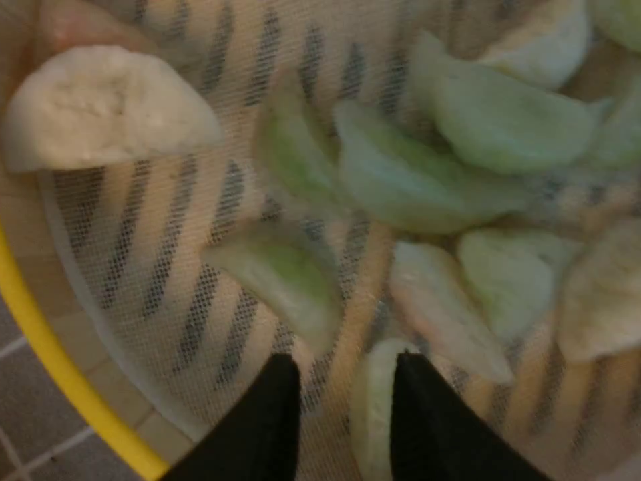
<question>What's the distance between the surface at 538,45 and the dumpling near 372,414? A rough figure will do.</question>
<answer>11 cm</answer>
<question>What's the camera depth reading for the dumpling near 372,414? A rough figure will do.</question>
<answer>17 cm</answer>
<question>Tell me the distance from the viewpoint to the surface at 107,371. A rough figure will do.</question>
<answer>16 cm</answer>
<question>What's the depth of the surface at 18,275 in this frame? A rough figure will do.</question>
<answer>14 cm</answer>
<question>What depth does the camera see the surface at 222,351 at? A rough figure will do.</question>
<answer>18 cm</answer>
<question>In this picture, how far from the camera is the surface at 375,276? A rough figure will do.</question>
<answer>18 cm</answer>
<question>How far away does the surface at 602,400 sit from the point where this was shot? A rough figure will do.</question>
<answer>17 cm</answer>
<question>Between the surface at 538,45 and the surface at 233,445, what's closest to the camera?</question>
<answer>the surface at 233,445</answer>
